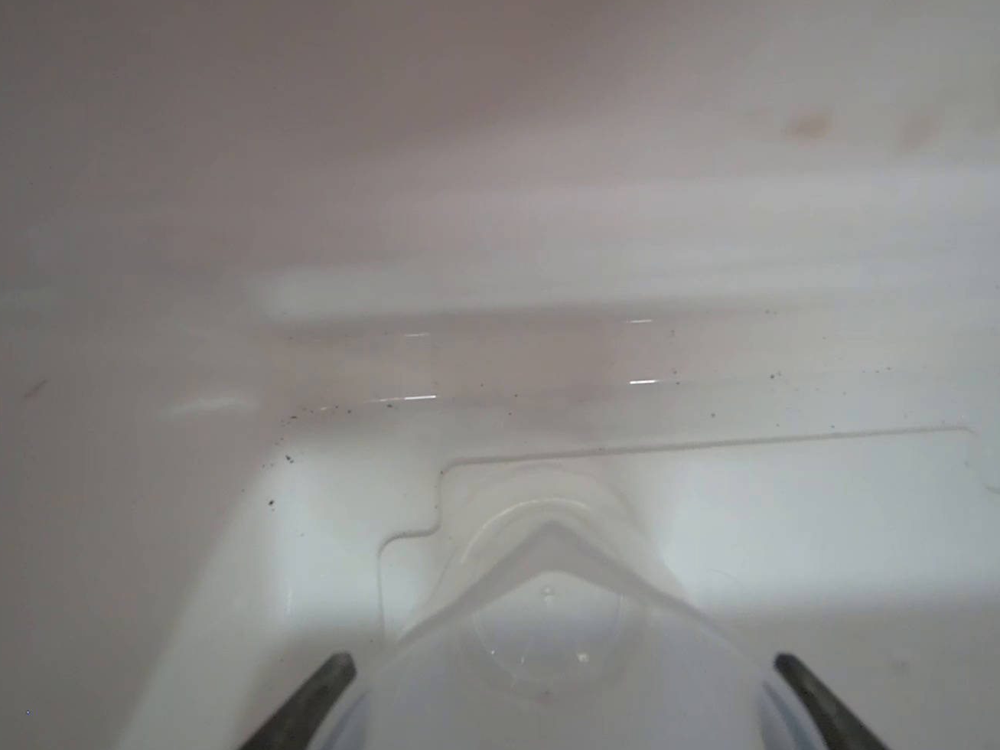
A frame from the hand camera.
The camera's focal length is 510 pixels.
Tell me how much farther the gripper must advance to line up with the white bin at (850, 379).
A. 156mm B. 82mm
B. 82mm
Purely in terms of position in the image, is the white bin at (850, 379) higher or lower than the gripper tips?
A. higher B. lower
A. higher
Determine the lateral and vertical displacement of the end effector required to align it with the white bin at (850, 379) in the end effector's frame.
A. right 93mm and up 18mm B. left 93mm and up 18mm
A. right 93mm and up 18mm
